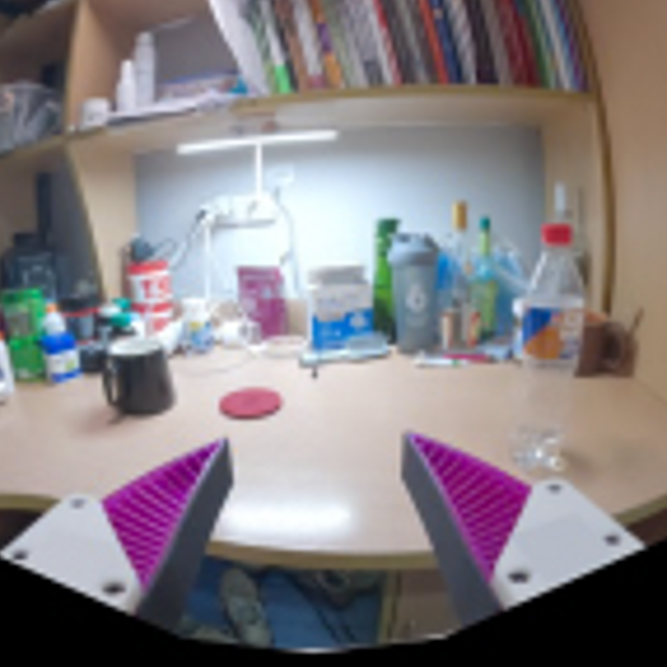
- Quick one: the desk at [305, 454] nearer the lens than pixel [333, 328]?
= Yes
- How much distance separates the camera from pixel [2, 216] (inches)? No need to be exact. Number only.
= 31
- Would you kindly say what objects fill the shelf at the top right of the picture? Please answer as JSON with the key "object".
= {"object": "books"}
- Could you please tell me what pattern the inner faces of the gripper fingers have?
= Repeated parallel ridges
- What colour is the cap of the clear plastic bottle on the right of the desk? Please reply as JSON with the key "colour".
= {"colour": "red"}
